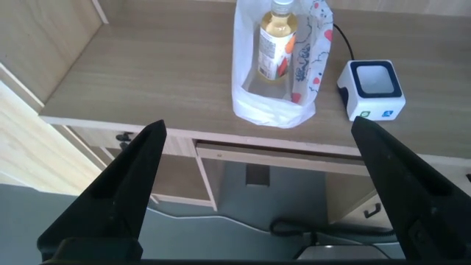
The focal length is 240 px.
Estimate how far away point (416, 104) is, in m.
0.51
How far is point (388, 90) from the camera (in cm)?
45.6
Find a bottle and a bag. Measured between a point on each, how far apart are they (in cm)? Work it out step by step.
Bottle: at (278, 25), depth ≈ 43.1 cm
Bag: at (268, 111), depth ≈ 41.0 cm
Gap across the image ≈ 15.7 cm
Depth gap = 43.1 − 41.0 = 2.1 cm
Total distance = √(gap across the image² + depth gap²) = √(15.7² + 2.1²) = 15.8 cm
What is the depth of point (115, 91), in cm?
53.2
